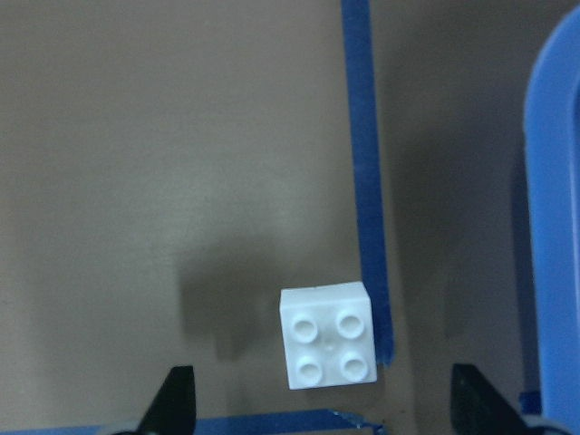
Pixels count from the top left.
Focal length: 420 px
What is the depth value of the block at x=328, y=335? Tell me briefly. It's roughly 0.150m from the lens.
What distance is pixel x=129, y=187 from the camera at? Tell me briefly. About 0.164m from the camera.
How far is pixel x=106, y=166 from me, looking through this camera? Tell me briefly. Estimated at 0.163m.
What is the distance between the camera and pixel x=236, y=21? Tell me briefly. I'd say 0.153m.
